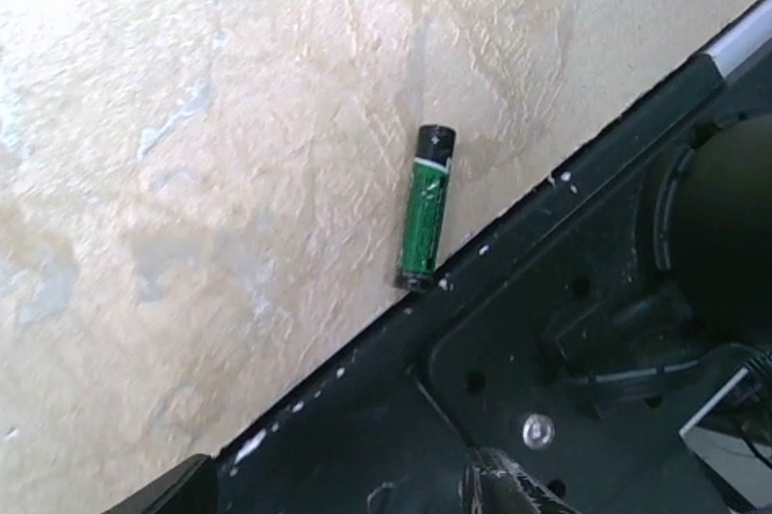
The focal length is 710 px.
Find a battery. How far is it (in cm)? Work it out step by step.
Position in the image: (429, 180)
Edges: (412, 291), (438, 126)
Apparent size = √((438 − 412)² + (291 − 126)²) = 167 px
Real size ≈ 4.3 cm
Distance = focal length × real size / apparent size = 710 × 4.3 / 167 = 18.3 cm
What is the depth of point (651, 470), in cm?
20.8
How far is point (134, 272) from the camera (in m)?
0.169
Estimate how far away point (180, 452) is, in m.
0.177
